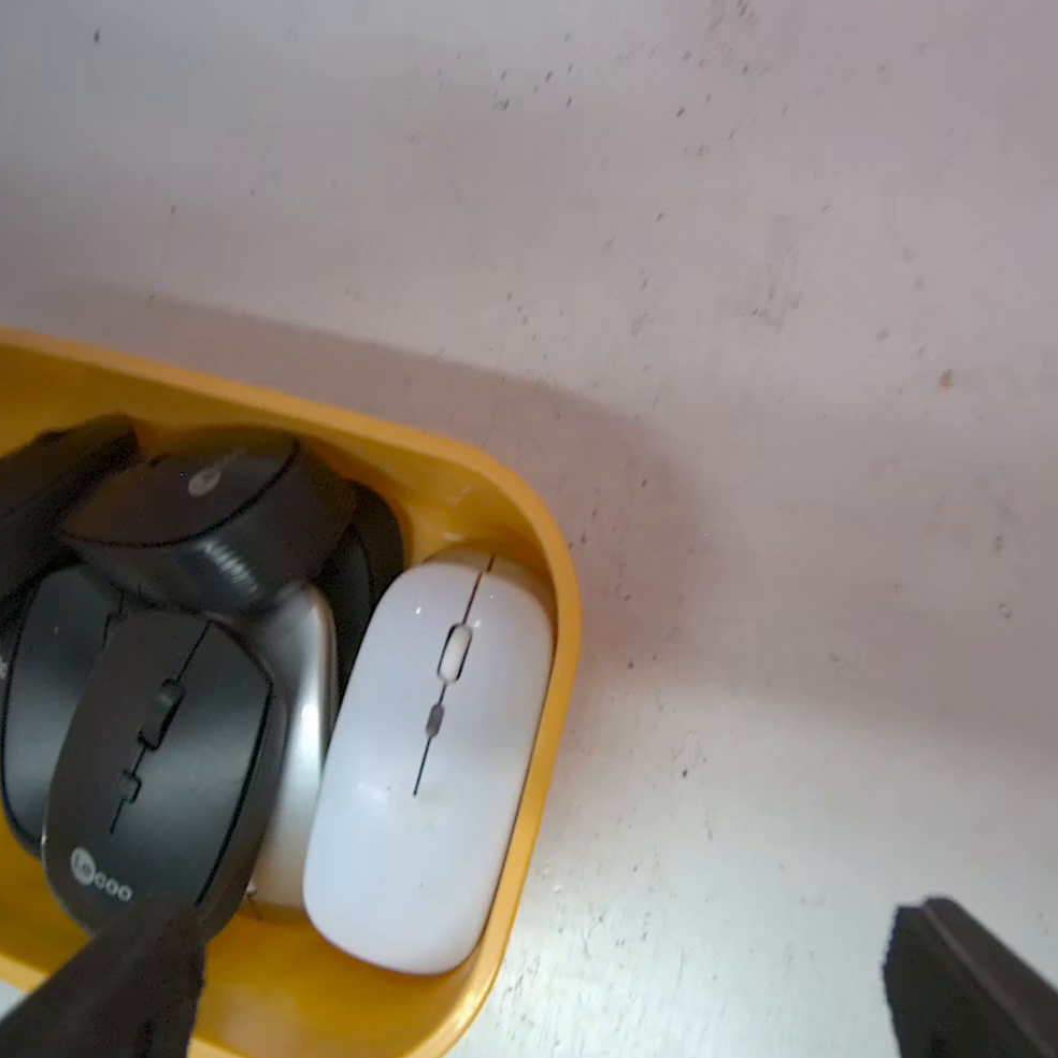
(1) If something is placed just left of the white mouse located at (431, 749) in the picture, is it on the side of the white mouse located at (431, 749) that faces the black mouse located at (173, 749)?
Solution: yes
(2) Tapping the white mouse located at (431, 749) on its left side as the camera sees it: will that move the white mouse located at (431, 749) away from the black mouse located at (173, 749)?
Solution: yes
